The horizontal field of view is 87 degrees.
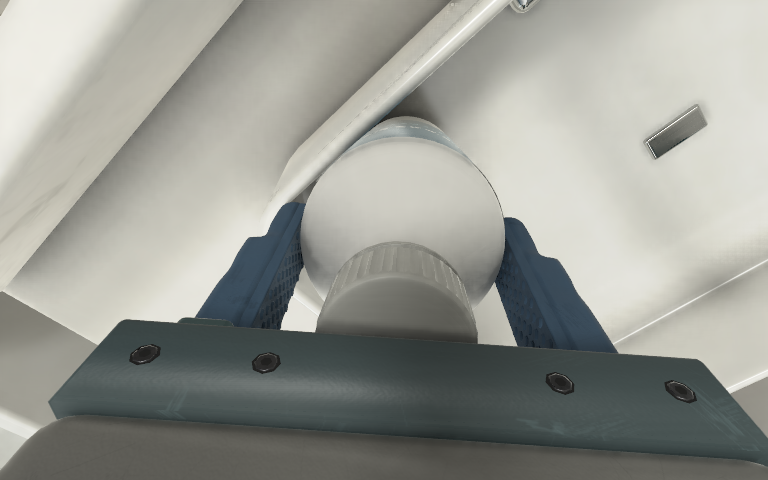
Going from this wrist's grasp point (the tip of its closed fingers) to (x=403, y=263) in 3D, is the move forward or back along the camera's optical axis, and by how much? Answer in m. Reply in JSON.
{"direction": "back", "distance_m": 0.080}

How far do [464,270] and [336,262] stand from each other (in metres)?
0.036

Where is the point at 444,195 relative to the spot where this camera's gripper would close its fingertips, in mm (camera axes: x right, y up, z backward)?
(11, 10, 47)

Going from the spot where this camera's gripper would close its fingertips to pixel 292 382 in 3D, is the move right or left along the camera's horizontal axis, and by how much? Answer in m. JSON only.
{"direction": "left", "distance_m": 0.021}

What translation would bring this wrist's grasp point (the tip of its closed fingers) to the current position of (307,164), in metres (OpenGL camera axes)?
(-0.046, 0.036, -0.049)

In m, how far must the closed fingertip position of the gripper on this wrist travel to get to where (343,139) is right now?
0.066

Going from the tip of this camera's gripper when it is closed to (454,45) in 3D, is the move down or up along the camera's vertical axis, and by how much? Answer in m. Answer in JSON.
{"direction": "up", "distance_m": 0.083}

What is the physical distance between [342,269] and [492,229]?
5.4cm

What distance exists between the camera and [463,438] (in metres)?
0.062

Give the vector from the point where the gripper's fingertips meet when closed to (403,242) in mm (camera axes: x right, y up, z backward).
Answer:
(-2, -4, 69)

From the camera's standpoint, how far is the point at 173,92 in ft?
0.894

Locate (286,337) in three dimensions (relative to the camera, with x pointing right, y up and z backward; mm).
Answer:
(-18, -18, -75)

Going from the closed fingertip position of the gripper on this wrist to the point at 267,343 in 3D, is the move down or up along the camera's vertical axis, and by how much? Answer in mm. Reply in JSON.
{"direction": "down", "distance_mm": 22}

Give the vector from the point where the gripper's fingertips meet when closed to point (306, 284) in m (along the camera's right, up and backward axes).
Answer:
(-0.056, -0.032, -0.096)

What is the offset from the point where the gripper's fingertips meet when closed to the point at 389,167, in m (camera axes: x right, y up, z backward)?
(-0.005, 0.018, 0.043)

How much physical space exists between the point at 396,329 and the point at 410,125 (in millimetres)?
124

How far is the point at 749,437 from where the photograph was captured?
0.063m

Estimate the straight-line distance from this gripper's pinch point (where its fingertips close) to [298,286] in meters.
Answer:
0.111

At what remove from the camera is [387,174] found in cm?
11.9

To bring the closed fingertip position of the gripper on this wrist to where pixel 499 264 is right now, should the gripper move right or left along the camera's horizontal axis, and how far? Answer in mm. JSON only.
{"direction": "right", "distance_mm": 32}
